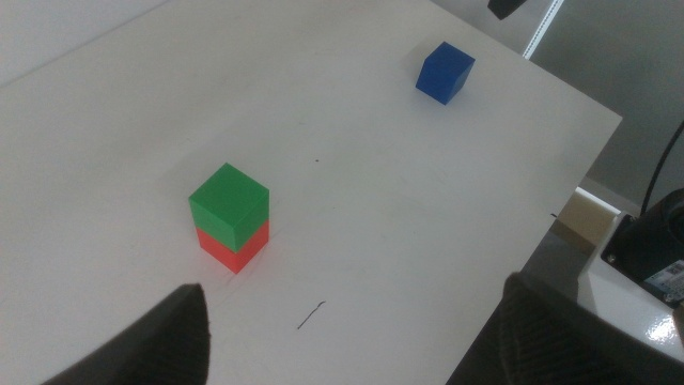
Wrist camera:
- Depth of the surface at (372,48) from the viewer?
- 71.3 cm or so.
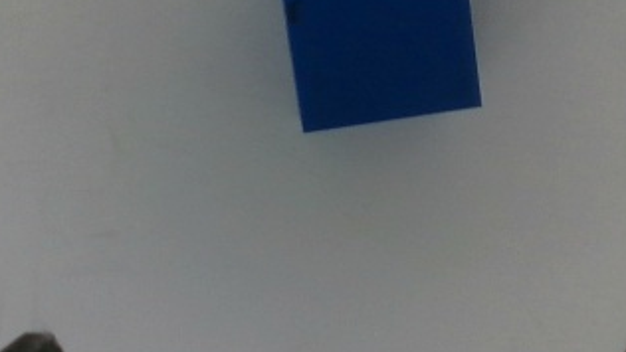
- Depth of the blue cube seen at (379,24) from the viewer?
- 23.4 cm or so.
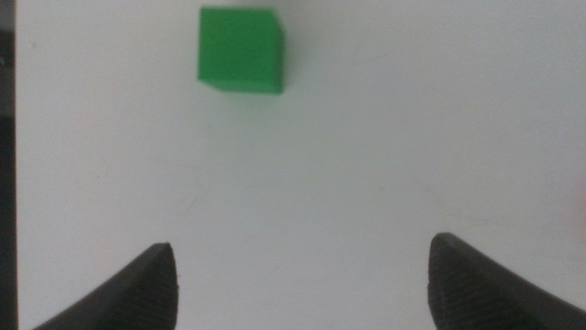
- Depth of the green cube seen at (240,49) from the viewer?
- 26.8 cm or so.
